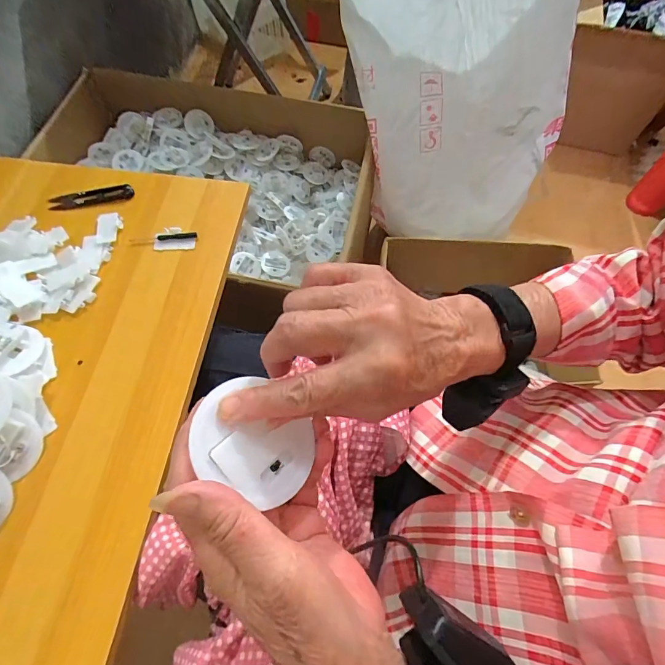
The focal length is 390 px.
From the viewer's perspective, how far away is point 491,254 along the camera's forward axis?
0.742 meters

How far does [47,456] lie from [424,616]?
0.351m

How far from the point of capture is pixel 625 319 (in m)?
0.276

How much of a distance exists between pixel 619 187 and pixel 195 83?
1191 millimetres

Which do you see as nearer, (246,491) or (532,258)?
(246,491)

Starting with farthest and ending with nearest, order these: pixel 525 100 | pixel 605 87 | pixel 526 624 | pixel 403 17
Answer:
pixel 605 87, pixel 525 100, pixel 403 17, pixel 526 624

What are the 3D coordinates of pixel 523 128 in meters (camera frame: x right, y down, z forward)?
(0.344, -0.367, 0.706)

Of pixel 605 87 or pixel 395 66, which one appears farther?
pixel 605 87

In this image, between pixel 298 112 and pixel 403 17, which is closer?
pixel 403 17

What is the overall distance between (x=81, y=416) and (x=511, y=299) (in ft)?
1.284

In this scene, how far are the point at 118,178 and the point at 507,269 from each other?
0.672 m

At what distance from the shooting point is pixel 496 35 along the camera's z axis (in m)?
0.592

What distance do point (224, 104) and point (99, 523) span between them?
88.1 centimetres

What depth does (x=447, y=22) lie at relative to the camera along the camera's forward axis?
0.581 meters

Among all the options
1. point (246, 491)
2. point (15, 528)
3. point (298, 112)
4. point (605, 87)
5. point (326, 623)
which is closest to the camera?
point (326, 623)

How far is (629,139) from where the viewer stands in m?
1.160

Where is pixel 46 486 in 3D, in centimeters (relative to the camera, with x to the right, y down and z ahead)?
(-25.6, 13.8, 35.1)

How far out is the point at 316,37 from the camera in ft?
4.309

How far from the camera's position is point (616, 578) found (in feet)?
0.643

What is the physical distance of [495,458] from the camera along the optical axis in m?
0.290

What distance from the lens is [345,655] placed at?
0.510 feet

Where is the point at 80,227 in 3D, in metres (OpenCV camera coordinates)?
(-0.299, -0.125, 0.466)

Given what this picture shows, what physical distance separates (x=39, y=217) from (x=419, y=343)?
1.617 ft
